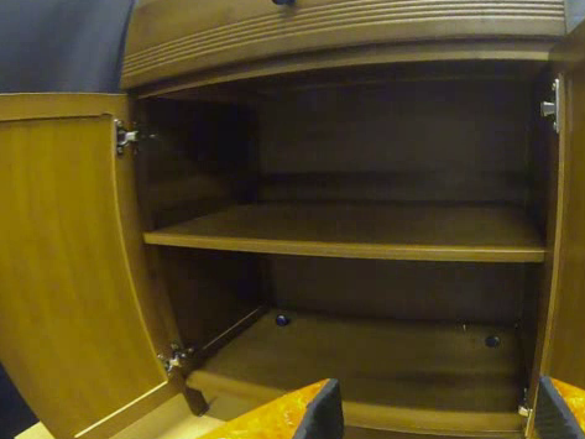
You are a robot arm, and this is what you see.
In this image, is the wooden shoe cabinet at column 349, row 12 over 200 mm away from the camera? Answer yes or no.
yes
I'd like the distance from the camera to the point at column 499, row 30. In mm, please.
around 255 mm
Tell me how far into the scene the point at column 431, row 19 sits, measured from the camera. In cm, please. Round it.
around 28 cm
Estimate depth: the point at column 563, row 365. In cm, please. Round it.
around 25 cm
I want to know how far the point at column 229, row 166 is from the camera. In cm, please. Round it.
around 71 cm
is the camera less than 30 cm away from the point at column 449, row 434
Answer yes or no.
no
